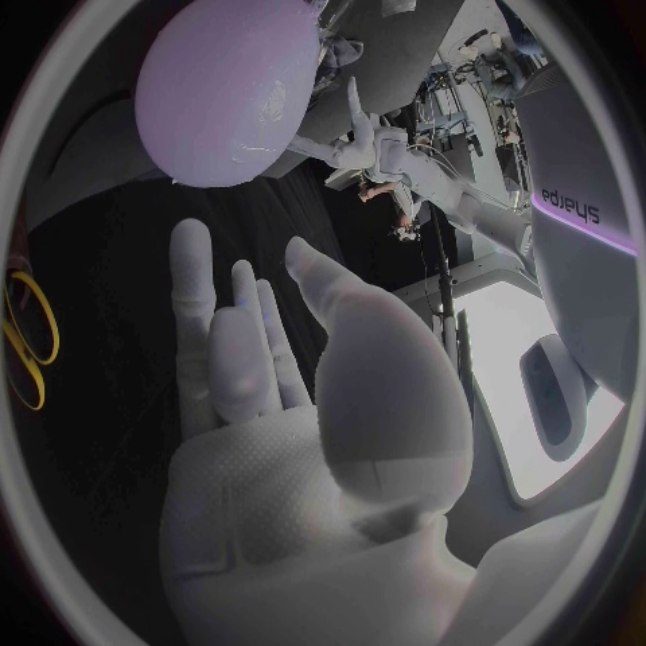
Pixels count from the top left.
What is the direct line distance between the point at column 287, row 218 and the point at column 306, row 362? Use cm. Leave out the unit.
99.0
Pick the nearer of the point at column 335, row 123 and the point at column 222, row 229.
point at column 335, row 123
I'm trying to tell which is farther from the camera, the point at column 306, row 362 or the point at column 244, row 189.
point at column 306, row 362
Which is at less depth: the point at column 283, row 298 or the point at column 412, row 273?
point at column 283, row 298
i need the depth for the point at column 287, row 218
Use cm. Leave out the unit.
146.3
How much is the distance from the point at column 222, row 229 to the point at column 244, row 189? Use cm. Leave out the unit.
36.9
